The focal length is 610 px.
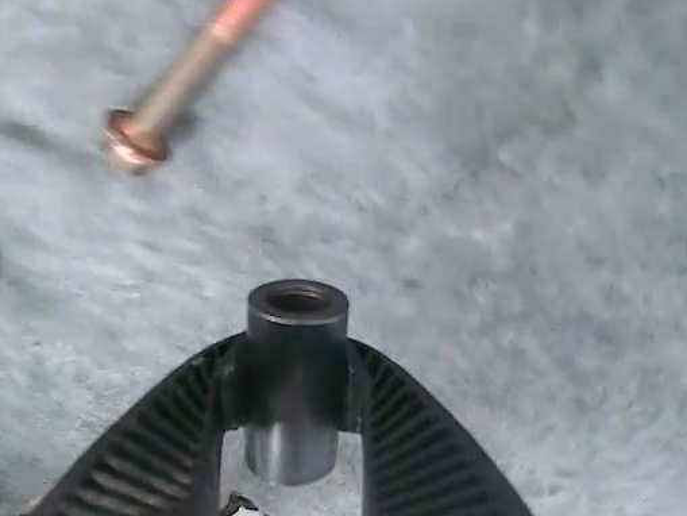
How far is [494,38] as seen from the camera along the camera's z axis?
0.517ft

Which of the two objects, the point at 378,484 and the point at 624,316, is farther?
the point at 624,316

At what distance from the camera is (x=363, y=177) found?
0.18m

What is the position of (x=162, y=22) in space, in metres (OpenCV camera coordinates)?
(-0.048, -0.063, 0.162)

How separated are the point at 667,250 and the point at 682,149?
32 millimetres

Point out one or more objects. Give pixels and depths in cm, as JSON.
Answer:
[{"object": "sleeve", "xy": [298, 324], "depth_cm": 10.4}, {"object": "carpet", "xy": [567, 203], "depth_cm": 17.8}]

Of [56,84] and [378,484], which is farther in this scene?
[56,84]

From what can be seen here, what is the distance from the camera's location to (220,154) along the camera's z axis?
7.01 inches

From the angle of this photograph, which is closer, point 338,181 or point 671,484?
point 338,181

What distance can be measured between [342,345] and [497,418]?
129 mm

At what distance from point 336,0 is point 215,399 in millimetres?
106

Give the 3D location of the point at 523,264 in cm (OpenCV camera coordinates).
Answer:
(5.6, 0.2, 18.9)

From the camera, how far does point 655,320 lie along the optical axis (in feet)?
0.64

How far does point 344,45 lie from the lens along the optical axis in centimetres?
16.2

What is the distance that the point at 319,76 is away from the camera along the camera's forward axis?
0.17m

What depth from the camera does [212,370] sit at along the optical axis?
11.1cm

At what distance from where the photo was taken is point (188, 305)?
204 millimetres

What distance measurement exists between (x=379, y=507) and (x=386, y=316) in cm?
11.8
